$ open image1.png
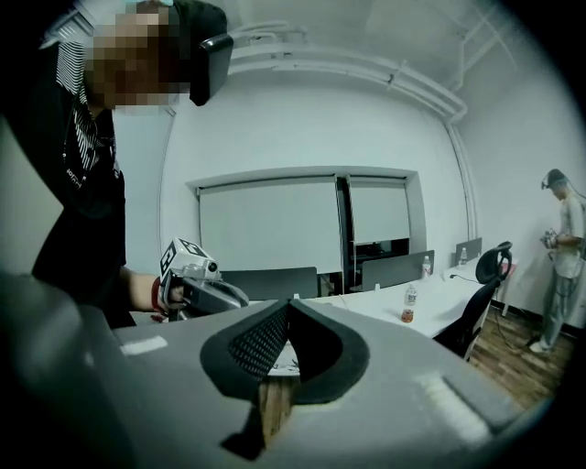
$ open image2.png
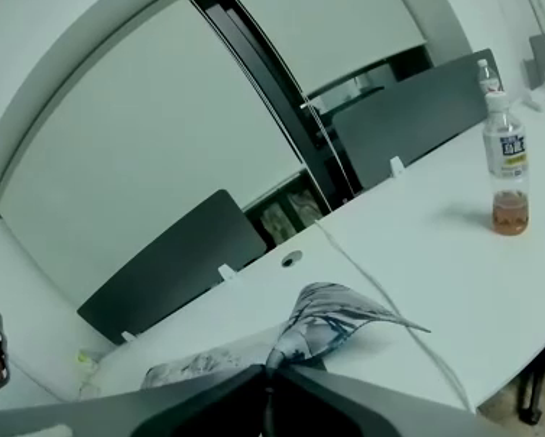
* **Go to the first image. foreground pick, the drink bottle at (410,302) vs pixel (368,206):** The drink bottle at (410,302).
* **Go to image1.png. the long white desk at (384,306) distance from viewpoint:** 28 inches.
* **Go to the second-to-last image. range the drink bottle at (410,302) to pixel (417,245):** 37 inches.
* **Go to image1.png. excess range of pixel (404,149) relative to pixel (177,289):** 32 inches.
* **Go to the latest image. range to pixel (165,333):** 25 inches.
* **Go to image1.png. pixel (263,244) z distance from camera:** 45 inches.
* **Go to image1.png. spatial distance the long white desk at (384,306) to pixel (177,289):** 40 inches.
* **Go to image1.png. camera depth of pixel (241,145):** 40 inches.
